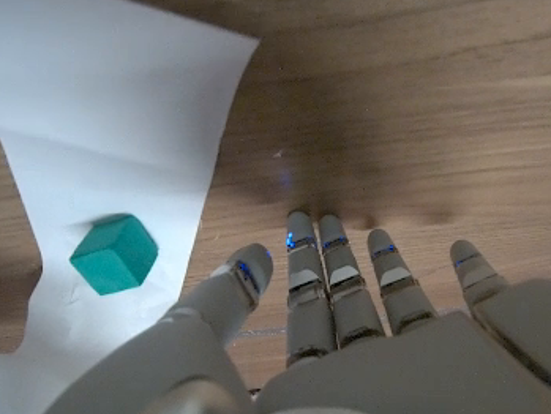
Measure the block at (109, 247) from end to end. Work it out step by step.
Physical size ≈ 3.5 cm
Opposite edges: (90, 228), (143, 282)
Apparent size = √((143 - 90)² + (282 - 228)²) = 76 px
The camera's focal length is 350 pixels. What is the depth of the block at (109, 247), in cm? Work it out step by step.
Distance = focal length × physical size / apparent size = 350 × 3.5 / 76 = 16.1 cm
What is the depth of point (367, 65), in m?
0.125
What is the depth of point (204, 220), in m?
0.183
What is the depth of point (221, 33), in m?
0.111
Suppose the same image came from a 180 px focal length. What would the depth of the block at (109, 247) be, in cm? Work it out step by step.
Distance = focal length × physical size / apparent size = 180 × 3.5 / 76 = 8.3 cm
